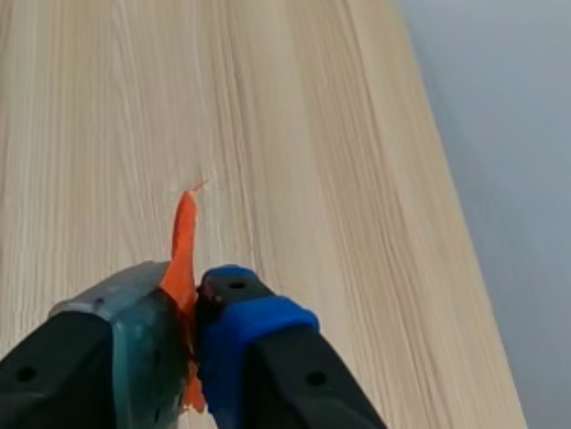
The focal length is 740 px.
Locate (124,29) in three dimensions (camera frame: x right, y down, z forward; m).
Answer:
(-0.128, -0.146, 0.589)

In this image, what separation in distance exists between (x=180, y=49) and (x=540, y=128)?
41.6cm

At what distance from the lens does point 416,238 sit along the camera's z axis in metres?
0.615

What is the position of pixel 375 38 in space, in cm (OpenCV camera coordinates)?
(8.7, -17.1, 73.8)

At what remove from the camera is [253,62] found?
2.091 ft

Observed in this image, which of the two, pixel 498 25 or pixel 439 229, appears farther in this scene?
pixel 498 25

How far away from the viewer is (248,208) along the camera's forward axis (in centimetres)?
54.9

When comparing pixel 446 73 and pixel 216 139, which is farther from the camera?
pixel 446 73

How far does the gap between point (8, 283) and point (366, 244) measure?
27.6cm

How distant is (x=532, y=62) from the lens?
773 millimetres

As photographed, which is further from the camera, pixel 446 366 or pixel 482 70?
pixel 482 70

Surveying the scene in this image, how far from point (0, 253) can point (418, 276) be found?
1.050 feet

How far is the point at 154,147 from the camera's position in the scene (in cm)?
54.0

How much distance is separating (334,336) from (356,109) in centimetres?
23.2

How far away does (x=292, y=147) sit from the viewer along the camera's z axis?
0.605 m

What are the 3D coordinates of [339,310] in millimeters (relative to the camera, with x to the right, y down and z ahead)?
(40, 71, 537)

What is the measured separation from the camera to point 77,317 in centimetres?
10.2

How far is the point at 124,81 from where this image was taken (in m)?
0.560

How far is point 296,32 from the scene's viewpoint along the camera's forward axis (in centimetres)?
68.5

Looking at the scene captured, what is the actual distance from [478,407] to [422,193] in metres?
0.192

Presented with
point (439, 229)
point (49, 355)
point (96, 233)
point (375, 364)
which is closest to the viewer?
point (49, 355)

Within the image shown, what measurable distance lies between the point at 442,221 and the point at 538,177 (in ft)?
0.843

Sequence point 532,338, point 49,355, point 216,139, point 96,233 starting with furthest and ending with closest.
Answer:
1. point 532,338
2. point 216,139
3. point 96,233
4. point 49,355
